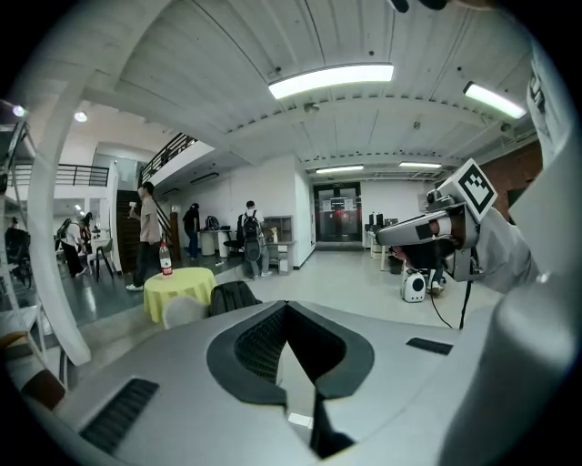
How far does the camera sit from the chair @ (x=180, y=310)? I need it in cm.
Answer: 53
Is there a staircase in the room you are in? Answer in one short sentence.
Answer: Yes, there is a staircase on the left side of the room.
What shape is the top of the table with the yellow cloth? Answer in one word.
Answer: Round
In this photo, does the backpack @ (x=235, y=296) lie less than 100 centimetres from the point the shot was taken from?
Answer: yes
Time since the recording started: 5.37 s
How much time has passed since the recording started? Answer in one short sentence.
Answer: 5.37 s have passed since the recording started.
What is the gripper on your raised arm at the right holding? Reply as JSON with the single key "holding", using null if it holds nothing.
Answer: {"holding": null}
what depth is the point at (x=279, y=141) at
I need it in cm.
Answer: 257
